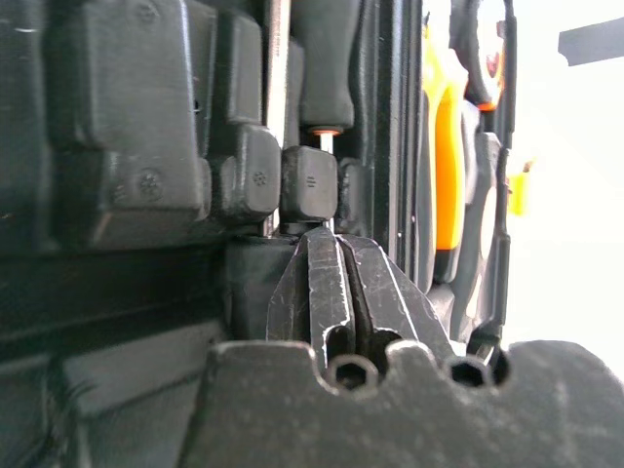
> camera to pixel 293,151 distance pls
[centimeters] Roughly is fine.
Looks like 10 cm.
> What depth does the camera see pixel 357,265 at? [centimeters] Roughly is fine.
Roughly 8 cm from the viewpoint.
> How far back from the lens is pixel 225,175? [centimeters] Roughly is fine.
It's about 8 cm away.
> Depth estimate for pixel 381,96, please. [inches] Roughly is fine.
I'd say 5 in.
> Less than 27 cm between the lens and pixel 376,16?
Yes
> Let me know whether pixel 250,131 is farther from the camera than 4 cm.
Yes
